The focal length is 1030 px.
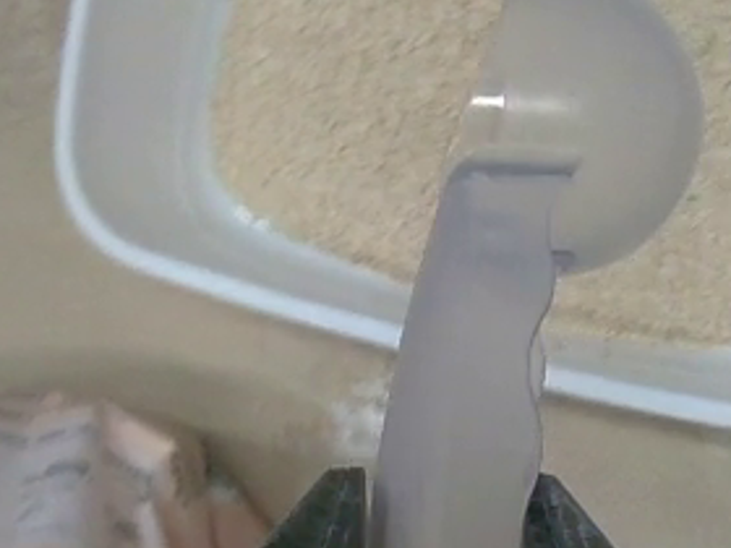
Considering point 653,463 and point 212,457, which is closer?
point 653,463

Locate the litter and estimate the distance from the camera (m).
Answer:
[361,71], 0.485 m

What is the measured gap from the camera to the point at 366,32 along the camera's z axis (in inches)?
19.14

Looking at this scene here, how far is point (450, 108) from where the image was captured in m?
0.464

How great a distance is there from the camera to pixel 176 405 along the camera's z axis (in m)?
0.510

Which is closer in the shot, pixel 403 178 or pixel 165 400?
pixel 403 178

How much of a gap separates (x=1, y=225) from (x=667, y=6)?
13.89 inches

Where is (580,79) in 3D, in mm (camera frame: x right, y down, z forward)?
(39, -35, 185)

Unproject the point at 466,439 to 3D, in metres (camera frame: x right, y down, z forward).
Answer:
(0.014, 0.024, 0.144)

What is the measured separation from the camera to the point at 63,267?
21.40 inches

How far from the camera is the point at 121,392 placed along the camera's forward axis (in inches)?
20.56

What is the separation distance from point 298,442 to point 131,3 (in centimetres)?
21.1

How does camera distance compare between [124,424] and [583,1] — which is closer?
[583,1]

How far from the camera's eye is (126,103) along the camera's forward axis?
478mm

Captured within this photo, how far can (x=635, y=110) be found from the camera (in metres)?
0.184

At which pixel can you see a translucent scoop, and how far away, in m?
[567, 121], 0.182 m

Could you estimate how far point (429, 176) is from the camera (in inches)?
18.23

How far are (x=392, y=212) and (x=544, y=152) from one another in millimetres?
290

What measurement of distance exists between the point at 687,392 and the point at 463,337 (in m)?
0.219
